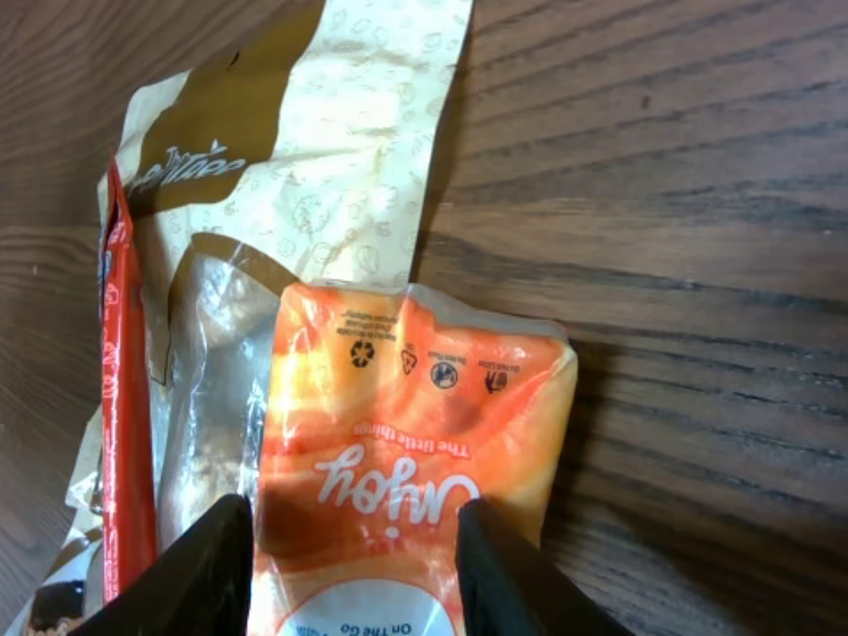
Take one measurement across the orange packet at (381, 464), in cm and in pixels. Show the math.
Actual size ≈ 4.8 cm
Opposite edges: (262, 453), (552, 482)
Size in the image = √((552 - 262)² + (482 - 453)²) = 291 px
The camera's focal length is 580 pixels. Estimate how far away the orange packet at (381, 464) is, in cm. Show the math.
Distance from the camera = focal length · actual size / size in the image = 580 · 4.8 / 291 = 9.6 cm
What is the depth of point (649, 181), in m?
0.10
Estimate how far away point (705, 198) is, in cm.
9.4
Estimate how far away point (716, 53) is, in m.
0.09
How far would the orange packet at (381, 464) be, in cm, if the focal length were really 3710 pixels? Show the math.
Distance from the camera = focal length · actual size / size in the image = 3710 · 4.8 / 291 = 61.2 cm
